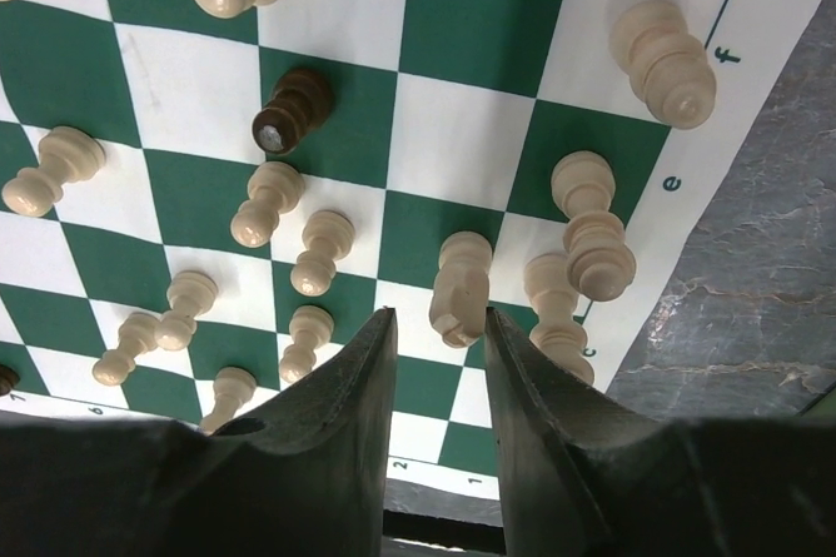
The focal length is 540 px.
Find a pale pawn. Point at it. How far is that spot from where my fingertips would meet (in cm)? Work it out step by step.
Where the fingertips would meet: pixel (439, 321), depth ≈ 14.9 cm
Pale pawn: pixel (71, 157), depth ≈ 15.6 cm
Ahead = object depth - fingertip depth = 15.6 - 14.9 = 0.7 cm
Right of the fingertips ≈ -10.7 cm
Down from the fingertips ≈ -4.7 cm
Distance = √(ahead² + right² + down²) = √(0.7² + (-10.7)² + (-4.7)²) = 11.7 cm
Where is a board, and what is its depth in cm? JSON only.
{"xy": [454, 44], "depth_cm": 13.6}
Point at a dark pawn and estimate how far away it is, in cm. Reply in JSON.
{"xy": [295, 112], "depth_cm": 13.0}
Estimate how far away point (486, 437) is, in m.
0.24
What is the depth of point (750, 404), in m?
0.21
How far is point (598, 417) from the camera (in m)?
0.08
